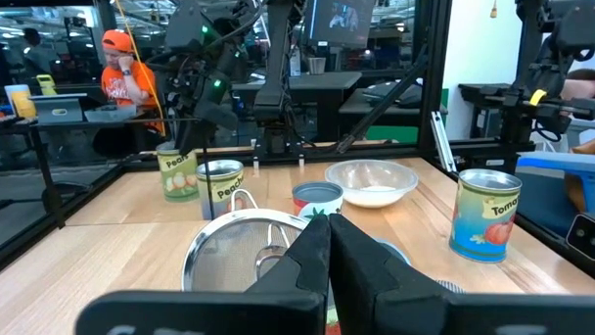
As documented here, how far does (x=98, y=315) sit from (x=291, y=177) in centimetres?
64.9

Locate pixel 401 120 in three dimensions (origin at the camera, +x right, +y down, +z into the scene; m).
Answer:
(0.359, -0.160, 1.094)

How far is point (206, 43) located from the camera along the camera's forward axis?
480 mm

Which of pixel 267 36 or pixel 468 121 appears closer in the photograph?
pixel 267 36

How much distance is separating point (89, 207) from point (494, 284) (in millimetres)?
639

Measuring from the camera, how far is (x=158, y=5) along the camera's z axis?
135.04 inches

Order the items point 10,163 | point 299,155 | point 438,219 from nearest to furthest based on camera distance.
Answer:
point 438,219 < point 299,155 < point 10,163

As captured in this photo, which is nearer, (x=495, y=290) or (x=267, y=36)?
(x=495, y=290)

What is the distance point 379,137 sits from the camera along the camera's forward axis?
1110 millimetres

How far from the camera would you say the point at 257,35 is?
2.256 ft

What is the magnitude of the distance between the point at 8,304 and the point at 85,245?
0.115 metres

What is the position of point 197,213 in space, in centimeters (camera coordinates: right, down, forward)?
(-17.1, 7.7, 53.7)

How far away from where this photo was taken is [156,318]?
36mm

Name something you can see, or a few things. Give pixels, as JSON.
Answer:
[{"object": "metal mesh strainer", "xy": [245, 251]}]

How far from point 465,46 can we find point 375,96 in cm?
245.5

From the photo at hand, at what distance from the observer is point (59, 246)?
447 mm

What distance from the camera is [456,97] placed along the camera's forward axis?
11.656ft

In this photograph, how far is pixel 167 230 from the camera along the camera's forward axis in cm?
48.4
